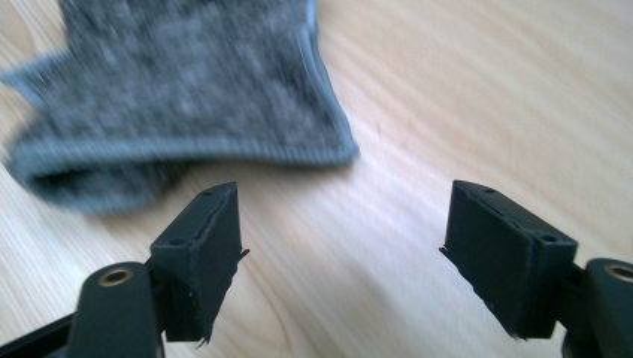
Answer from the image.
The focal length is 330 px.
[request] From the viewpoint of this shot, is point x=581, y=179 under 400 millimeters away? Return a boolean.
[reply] true
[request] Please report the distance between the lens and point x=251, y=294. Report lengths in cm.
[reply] approximately 12.8 centimeters
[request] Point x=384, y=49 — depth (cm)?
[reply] approximately 19.6 centimeters
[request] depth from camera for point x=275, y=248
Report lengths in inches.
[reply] approximately 5.4 inches
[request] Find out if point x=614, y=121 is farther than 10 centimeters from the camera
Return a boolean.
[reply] true
